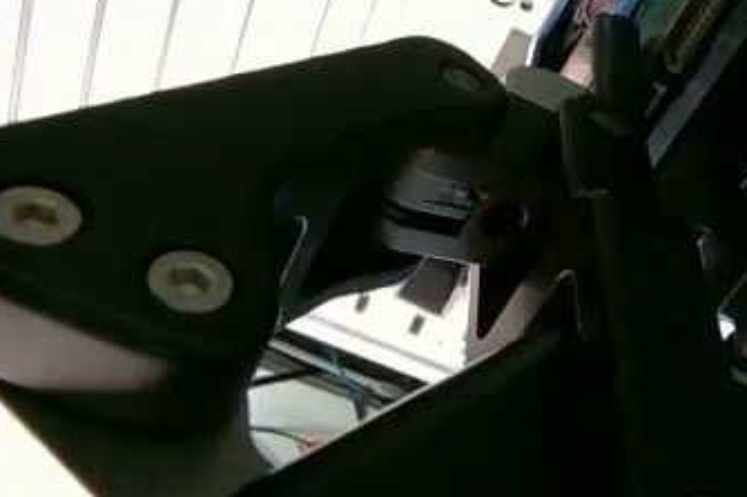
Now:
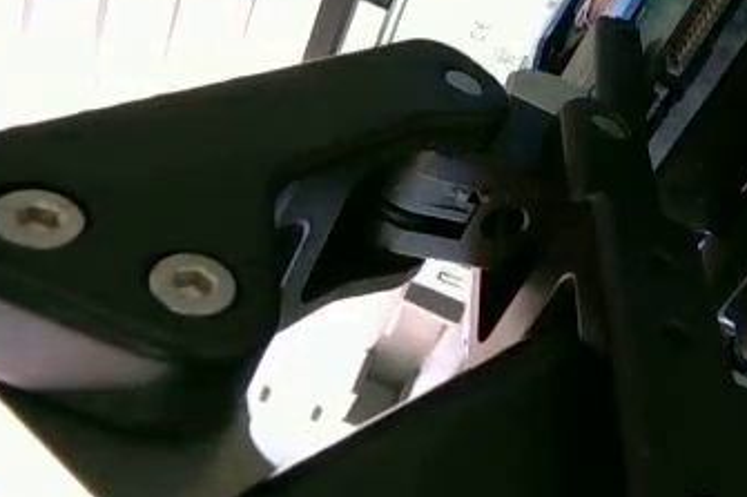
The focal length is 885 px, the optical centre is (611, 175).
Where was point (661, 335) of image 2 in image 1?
on the gripper
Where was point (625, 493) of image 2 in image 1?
on the gripper
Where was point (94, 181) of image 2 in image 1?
on the gripper
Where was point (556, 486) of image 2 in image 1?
on the gripper
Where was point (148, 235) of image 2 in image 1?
on the gripper
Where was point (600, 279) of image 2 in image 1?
on the gripper
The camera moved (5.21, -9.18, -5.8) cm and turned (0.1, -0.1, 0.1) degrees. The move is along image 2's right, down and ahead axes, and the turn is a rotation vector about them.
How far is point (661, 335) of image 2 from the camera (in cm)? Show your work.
Same point in image 1: it moves with the camera, so can't triangulate
Depth ≈ 8.3 cm
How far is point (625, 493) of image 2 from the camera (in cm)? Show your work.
Same point in image 1: it moves with the camera, so can't triangulate
Depth ≈ 6.7 cm
